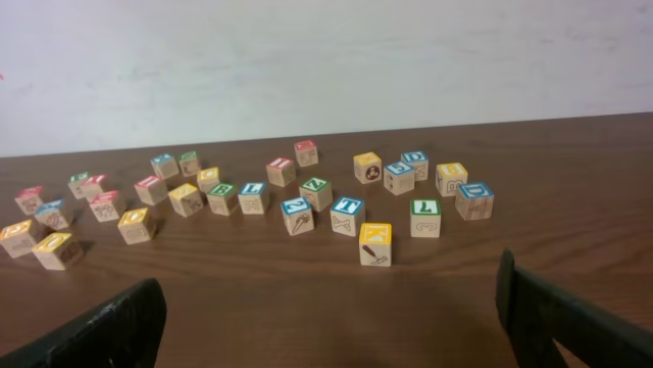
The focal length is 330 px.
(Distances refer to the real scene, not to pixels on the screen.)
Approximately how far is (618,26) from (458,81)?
0.752ft

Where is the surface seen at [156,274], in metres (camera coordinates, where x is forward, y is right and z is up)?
(0.354, -0.179, -0.099)

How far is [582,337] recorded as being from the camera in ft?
0.216

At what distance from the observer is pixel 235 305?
30.7 cm

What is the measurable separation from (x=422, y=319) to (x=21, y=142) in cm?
87.3

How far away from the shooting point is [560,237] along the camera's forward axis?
1.079 ft

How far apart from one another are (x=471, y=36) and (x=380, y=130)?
0.206 meters

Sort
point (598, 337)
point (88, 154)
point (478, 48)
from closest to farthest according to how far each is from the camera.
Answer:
point (598, 337) < point (478, 48) < point (88, 154)

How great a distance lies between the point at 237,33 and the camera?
54.6cm

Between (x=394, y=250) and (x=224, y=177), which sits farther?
(x=224, y=177)

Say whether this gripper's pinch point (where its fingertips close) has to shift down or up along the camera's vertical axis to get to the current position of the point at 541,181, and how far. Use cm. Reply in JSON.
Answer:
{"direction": "up", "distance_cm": 3.6}

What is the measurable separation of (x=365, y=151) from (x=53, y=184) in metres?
0.549

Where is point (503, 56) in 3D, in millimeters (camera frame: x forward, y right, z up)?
(524, 288, 200)

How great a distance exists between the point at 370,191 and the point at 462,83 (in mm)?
270

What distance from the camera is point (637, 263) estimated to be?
0.956ft

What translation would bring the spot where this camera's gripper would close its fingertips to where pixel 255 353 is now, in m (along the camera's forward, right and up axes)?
(0.168, -0.054, -0.101)

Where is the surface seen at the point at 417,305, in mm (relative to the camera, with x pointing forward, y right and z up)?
(283, 81, -105)

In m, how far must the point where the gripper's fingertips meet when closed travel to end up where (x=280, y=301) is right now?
0.225

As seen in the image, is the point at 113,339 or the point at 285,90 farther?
the point at 285,90

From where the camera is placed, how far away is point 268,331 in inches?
10.94

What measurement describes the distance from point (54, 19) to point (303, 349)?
0.677m

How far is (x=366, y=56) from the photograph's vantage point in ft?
1.789

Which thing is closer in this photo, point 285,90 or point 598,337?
point 598,337

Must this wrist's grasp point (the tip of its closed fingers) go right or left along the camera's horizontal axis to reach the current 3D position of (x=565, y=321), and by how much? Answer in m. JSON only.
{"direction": "right", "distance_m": 0.052}

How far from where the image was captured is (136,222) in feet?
1.282

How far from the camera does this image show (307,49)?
549mm

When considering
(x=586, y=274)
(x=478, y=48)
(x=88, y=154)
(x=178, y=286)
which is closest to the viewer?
(x=586, y=274)
